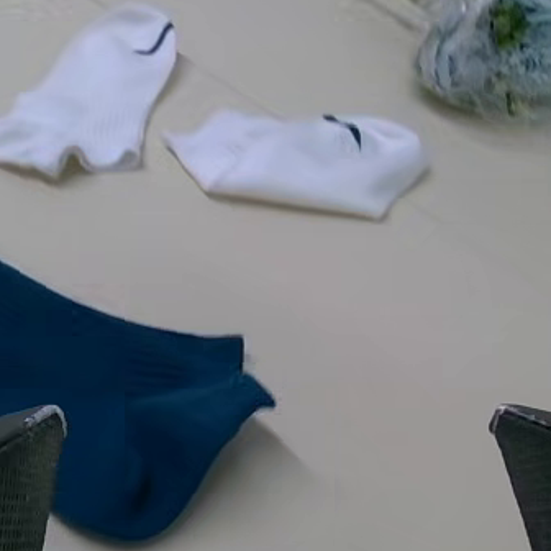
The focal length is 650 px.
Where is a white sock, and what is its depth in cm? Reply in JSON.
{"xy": [336, 164], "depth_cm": 35.2}
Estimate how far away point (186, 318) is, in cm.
27.2
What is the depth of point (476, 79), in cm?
40.9
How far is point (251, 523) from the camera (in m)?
0.205
